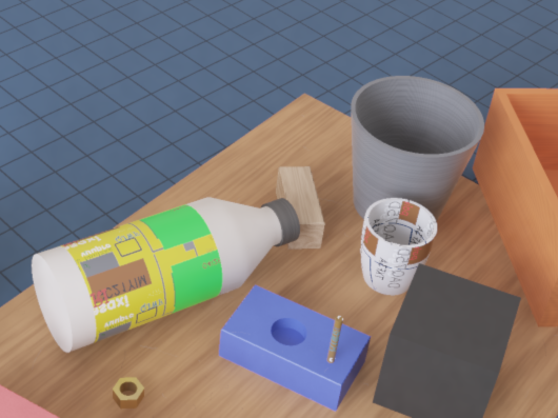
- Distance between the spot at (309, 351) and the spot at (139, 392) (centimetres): 10.3 cm
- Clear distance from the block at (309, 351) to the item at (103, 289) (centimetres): 0.7 cm
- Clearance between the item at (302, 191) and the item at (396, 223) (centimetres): 2.8 cm
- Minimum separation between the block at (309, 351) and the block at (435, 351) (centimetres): 1.3 cm
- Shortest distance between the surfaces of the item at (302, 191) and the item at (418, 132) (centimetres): 2.8 cm
